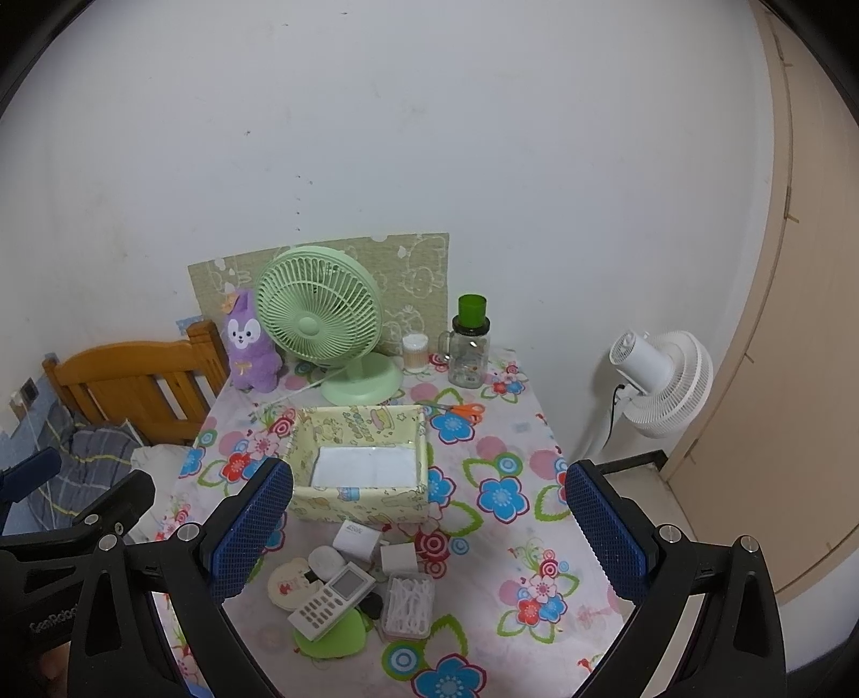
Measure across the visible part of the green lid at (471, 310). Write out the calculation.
True size ≈ 6.3 cm
Endpoints: (471, 328), (472, 294)
Size in pixels = √((472 - 471)² + (328 - 294)²) = 34 px
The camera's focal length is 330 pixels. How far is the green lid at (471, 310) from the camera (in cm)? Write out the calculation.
Depth = focal length × true size / size in pixels = 330 × 6.3 / 34 = 61.1 cm
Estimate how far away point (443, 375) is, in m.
0.710
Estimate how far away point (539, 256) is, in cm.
66.8
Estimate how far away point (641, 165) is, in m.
0.535
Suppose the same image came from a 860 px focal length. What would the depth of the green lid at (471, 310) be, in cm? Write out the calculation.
Depth = focal length × true size / size in pixels = 860 × 6.3 / 34 = 159.4 cm
